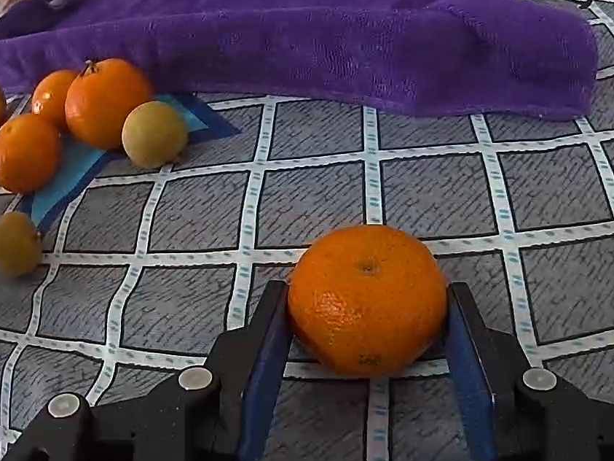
[request] Distance from camera: which is greater, the purple cloth or the fruit located at (368, 289)?
1. the purple cloth 2. the fruit
[reply] 1
[request] What's the grasp width for the fruit located at (368, 289)?
1. 1.5 inches 2. 0.6 inches 3. 1.0 inches
[reply] 1
[request] What's the distance from my viewpoint to the big orange located at (24, 148)?
1. 2.2 inches 2. 6.2 inches 3. 3.7 inches
[reply] 2
